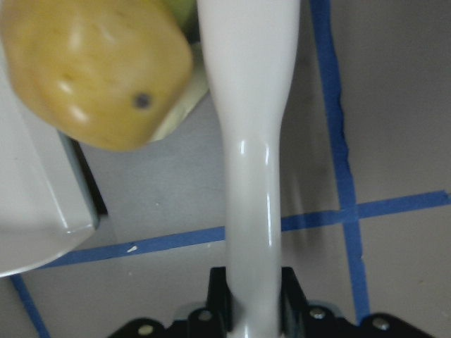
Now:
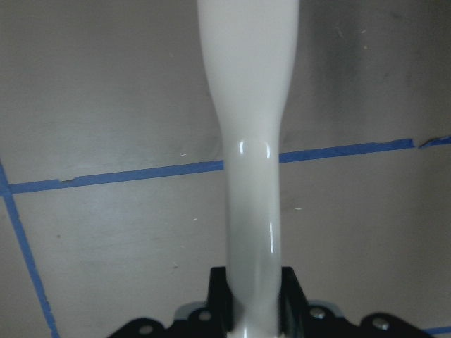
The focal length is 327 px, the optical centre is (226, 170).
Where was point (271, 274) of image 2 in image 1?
moved
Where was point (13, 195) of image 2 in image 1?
[359, 220]
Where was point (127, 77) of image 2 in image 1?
out of view
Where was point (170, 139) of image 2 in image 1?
out of view
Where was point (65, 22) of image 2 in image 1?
out of view
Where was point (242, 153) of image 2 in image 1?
moved
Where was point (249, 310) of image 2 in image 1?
moved
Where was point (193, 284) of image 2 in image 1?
out of view
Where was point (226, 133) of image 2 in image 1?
moved
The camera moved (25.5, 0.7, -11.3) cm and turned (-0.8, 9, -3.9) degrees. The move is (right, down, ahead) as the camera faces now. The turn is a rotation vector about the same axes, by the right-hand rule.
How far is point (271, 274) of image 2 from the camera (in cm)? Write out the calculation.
Match in image 1: it moved, so can't triangulate
Depth ~ 13.2 cm
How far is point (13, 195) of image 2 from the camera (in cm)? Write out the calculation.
Match in image 1: (359, 220)
Lens distortion: small
With the camera's turn undone = (359, 220) rotated by (0.8, -9, 3.9) degrees = (299, 220)
Disparity in x = 299 - 13 = 286 px
Pixels from centre = 299 - 226 = 73 px
Depth = (focal length * move right - pixels from centre * move ahead) / disparity = (327 * 25.5 - 73 * (-11.3)) / 286 = (8338.5 - (-824.9)) / 286 = 9163.4 / 286 = 32.0 cm
